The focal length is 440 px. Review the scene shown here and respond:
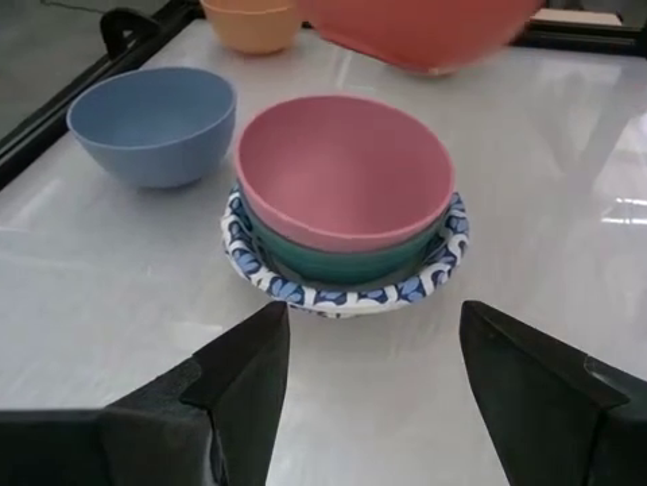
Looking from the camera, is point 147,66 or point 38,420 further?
point 147,66

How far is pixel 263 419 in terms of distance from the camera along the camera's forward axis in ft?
0.27

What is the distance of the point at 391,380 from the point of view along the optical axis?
0.29 meters

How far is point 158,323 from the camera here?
32.9cm

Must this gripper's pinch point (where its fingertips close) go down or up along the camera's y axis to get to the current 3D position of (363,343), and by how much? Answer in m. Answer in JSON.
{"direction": "down", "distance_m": 0.052}

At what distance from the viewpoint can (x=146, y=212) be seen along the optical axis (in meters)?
0.41

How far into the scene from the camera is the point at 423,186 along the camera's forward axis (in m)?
0.32

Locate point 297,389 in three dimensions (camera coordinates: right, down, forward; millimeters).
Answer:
(-17, 97, 288)

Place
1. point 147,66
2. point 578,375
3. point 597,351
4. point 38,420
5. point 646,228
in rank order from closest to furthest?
point 38,420 < point 578,375 < point 597,351 < point 646,228 < point 147,66

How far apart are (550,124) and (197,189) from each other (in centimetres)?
40.8

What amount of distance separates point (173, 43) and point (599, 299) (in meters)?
0.68

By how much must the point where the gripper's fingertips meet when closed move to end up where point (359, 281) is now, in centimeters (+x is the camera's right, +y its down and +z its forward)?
(1.1, 0.6, 18.3)

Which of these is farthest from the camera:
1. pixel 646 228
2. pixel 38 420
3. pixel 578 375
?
pixel 646 228

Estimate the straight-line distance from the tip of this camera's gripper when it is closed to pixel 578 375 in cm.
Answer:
5.1

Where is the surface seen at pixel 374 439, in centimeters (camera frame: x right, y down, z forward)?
(3.1, 12.0, 26.4)

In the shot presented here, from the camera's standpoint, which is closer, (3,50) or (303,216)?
(303,216)

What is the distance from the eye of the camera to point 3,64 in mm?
2764

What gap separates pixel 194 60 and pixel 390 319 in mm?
513

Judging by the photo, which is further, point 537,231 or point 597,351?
point 537,231

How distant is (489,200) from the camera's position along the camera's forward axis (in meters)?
0.41

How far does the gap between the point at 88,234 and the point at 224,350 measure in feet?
1.23

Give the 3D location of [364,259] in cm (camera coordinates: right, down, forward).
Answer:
(2.5, 1.0, 27.0)

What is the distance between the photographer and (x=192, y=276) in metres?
0.36

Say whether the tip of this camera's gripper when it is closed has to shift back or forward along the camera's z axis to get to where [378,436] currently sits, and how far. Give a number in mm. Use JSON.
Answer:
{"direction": "forward", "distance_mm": 156}

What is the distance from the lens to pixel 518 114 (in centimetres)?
52.4

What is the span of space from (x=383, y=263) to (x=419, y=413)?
0.10 meters

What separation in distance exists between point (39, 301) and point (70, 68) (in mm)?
2952
